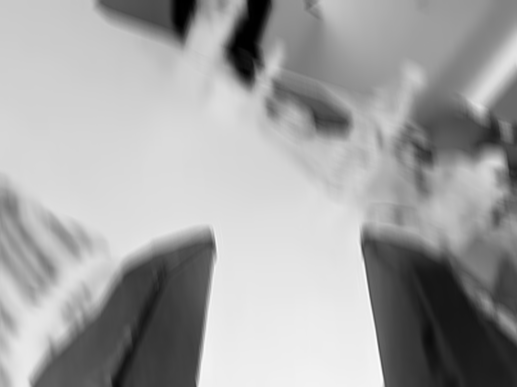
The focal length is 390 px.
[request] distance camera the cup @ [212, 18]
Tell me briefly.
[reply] Estimated at 805 millimetres.
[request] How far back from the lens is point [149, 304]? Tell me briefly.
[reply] 66 millimetres.
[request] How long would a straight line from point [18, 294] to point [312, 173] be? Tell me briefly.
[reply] Around 486 millimetres, point to point.
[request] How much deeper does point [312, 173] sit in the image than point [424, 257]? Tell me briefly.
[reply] 584 millimetres behind.
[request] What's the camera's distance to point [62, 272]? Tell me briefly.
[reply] Around 265 millimetres.
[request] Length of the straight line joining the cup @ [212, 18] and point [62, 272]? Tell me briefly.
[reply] About 671 millimetres apart.
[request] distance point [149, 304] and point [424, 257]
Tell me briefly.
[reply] 51 millimetres
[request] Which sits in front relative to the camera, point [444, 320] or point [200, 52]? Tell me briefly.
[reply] Point [444, 320] is the nearer one.
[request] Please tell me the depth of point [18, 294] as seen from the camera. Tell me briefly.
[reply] Around 240 millimetres.
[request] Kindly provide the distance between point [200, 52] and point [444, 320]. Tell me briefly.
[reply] They're about 851 millimetres apart.
